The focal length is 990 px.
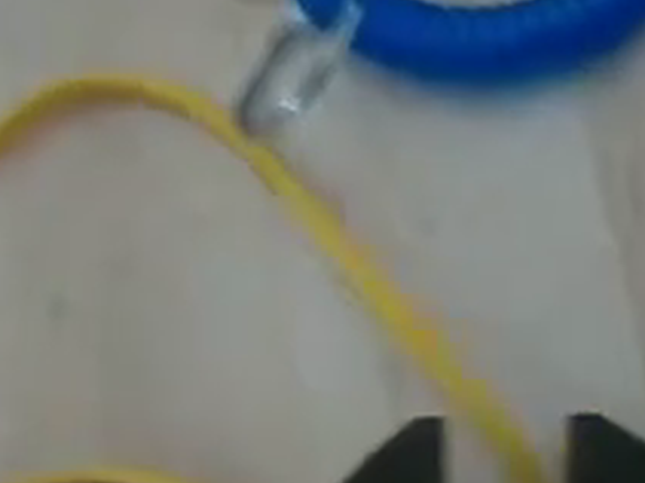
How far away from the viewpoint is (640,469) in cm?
8.7

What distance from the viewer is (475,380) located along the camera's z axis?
0.397 feet

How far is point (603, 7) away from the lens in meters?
0.13

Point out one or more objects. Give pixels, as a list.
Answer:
- thin yellow rubber band (47, 331)

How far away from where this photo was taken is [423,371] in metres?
0.12

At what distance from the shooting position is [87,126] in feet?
0.46

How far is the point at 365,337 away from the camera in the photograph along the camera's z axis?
0.12 metres

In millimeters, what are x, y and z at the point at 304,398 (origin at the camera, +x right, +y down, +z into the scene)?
(-2, 20, 124)

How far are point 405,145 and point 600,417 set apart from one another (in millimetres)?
46

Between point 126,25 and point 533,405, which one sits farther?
point 126,25

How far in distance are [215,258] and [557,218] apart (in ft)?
0.15

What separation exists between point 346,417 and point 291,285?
0.061ft

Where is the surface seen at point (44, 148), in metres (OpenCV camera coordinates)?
(-0.038, -0.013, 0.141)

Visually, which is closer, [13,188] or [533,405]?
[533,405]

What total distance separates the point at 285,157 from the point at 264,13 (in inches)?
0.89

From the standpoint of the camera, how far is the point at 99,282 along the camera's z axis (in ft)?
0.44

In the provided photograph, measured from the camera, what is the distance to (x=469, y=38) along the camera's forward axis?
129mm
